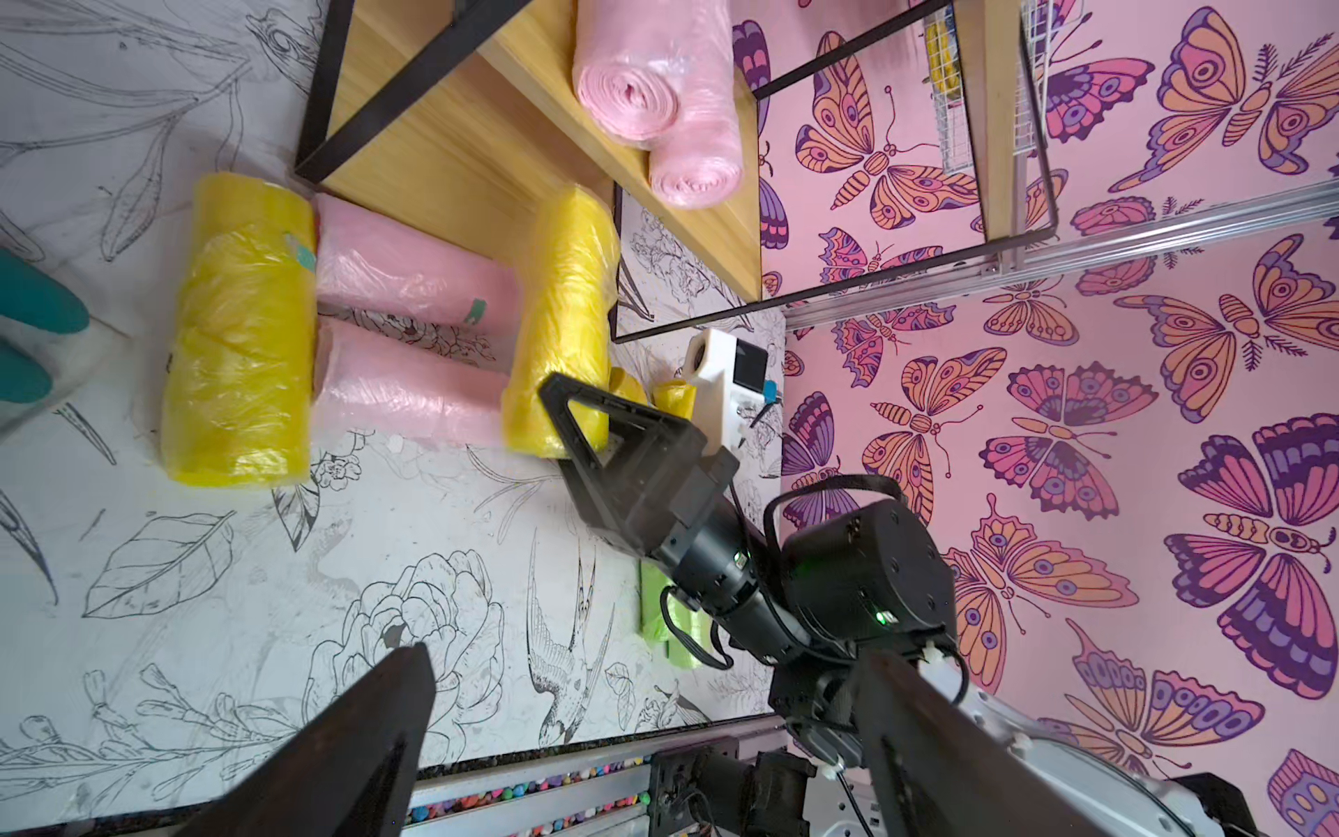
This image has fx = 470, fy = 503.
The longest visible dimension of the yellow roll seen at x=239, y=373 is 13.8 centimetres.
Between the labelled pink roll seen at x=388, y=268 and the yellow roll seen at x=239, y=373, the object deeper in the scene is the labelled pink roll.
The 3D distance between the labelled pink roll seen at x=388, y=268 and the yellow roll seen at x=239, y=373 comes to 9.7 centimetres.
